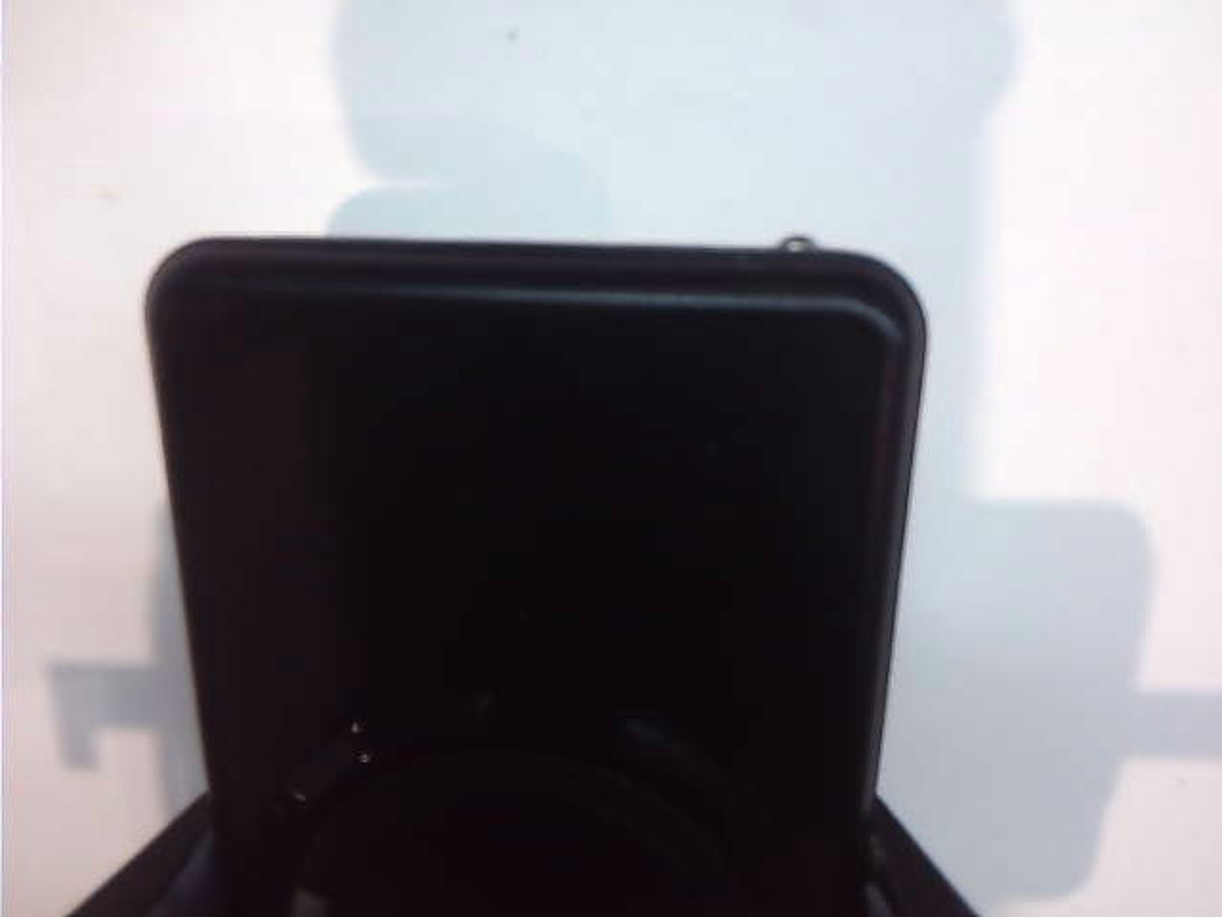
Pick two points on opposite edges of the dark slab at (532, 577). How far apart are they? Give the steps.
Physical size ≈ 6.5 cm
Opposite edges: (182, 577), (898, 577)
Size in the image = 898 − 182 = 716 px
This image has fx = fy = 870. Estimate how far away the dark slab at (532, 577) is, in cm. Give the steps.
Depth = focal length × physical size ÷ size in the image = 870 × 6.5 ÷ 716 = 7.9 cm
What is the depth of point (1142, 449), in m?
0.117
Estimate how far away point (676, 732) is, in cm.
7.8
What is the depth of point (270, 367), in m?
0.074
